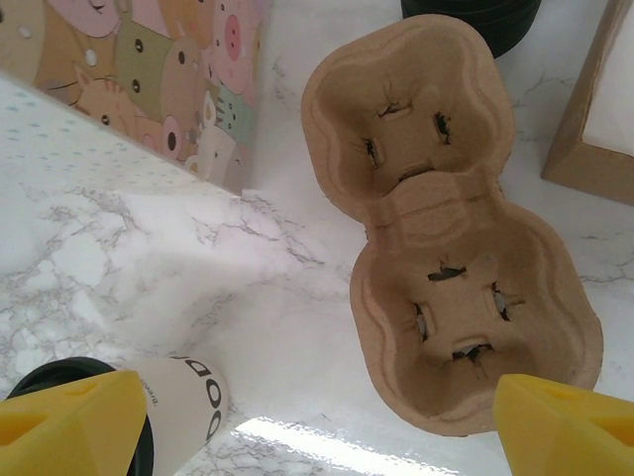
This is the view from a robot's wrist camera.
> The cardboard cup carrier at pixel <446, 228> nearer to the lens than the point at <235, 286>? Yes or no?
yes
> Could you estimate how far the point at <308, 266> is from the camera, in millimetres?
279mm
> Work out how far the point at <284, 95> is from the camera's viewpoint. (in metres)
0.302m
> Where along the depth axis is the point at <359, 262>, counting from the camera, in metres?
0.203m
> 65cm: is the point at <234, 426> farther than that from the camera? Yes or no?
no
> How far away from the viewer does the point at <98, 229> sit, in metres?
0.332m
